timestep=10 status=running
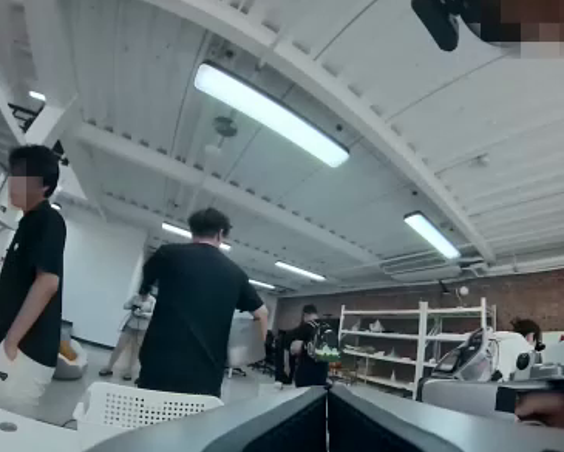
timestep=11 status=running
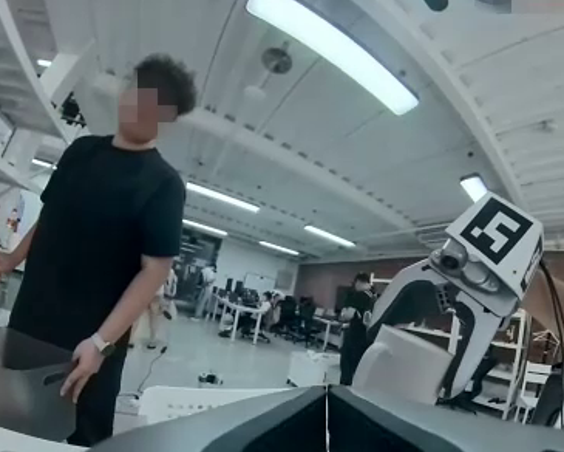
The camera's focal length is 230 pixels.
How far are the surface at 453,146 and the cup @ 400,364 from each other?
2.73 m
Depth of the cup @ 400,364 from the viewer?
0.17 m
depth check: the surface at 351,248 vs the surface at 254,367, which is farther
the surface at 351,248
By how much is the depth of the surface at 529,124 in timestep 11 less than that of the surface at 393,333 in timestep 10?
2.37 m
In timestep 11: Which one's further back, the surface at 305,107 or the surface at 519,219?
the surface at 305,107
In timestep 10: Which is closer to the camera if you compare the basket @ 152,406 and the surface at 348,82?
the basket @ 152,406
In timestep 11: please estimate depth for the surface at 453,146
2.07 m
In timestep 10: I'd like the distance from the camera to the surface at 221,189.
3.26 m
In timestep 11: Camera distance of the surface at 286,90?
2.21 m
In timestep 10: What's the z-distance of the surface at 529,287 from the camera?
2.31 m
